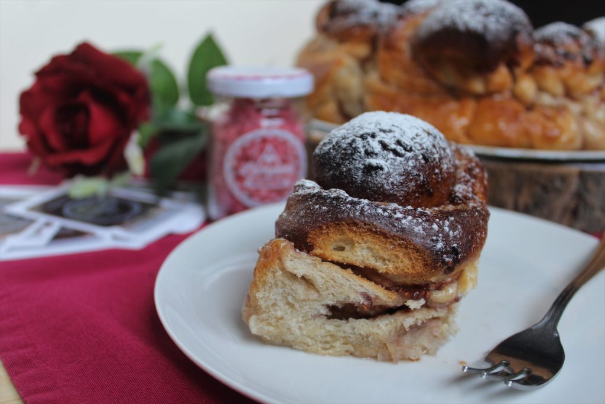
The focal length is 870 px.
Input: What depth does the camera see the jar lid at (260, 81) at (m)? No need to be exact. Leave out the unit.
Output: 0.42
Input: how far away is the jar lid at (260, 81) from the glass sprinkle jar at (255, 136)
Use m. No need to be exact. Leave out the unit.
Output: 0.03
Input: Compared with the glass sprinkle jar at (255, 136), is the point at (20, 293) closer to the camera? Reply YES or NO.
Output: YES
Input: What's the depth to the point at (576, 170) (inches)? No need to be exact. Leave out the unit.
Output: 17
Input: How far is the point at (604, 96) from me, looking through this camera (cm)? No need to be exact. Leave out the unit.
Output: 46
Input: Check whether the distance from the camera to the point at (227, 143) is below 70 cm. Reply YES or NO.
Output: YES
